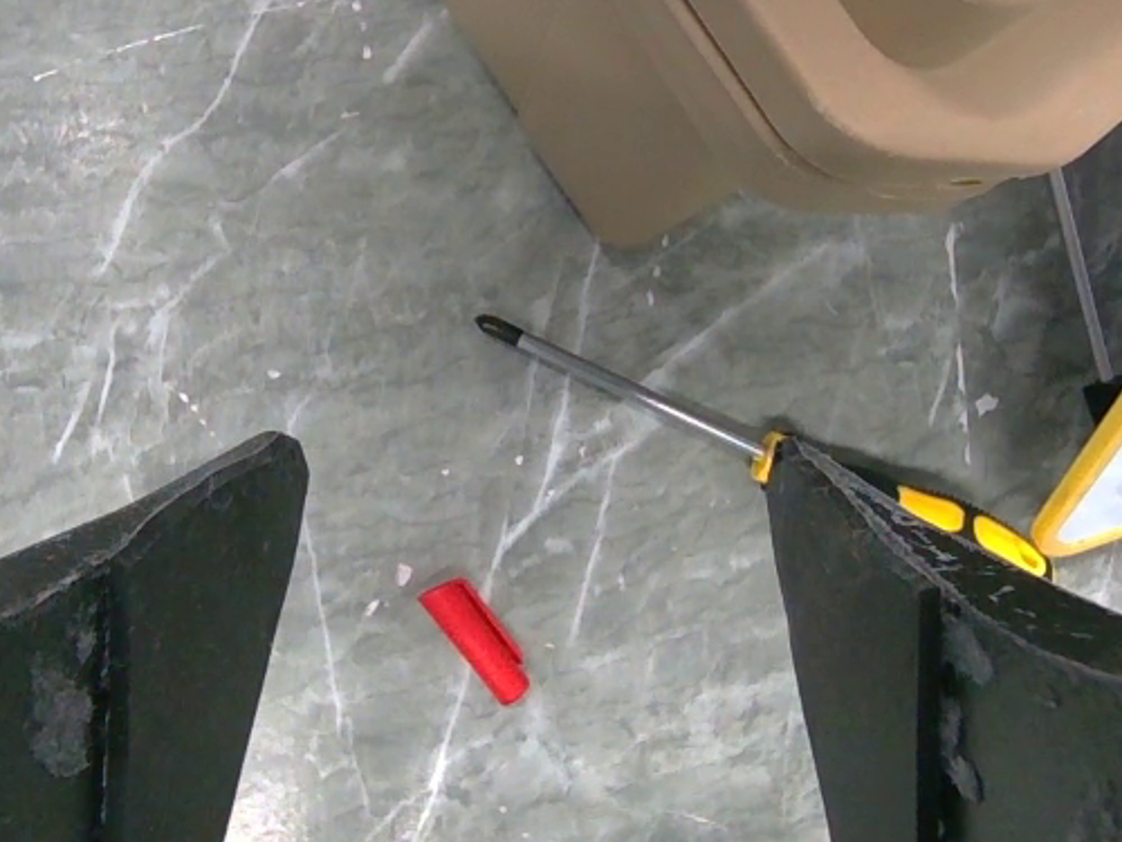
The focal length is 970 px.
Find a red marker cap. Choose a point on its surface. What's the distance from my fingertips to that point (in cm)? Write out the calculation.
Where the fingertips would meet: pixel (532, 459), depth ≈ 14.9 cm
Red marker cap: pixel (458, 609), depth ≈ 28.7 cm
Forward = object depth - fingertip depth = 28.7 - 14.9 = 13.8 cm
Right of the fingertips ≈ -2.7 cm
Down from the fingertips ≈ 6.1 cm
Total distance = √(forward² + right² + down²) = √(13.8² + (-2.7)² + 6.1²) = 15.3 cm
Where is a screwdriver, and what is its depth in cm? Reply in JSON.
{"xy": [611, 385], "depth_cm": 30.6}
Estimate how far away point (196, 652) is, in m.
0.107
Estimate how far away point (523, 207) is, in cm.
31.1
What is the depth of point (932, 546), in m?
0.101
